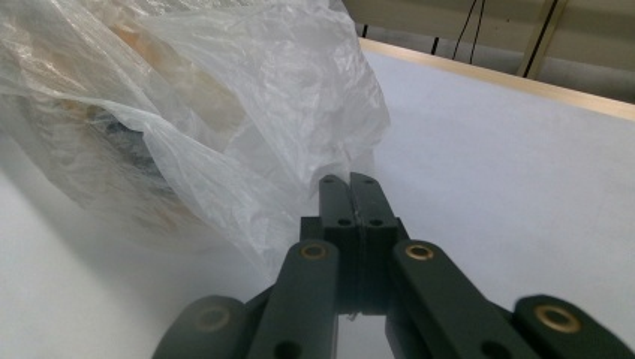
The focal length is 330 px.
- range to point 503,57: 136 centimeters.
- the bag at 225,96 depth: 16 centimeters.
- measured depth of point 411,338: 6 centimeters.
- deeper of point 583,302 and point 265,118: Point 583,302.
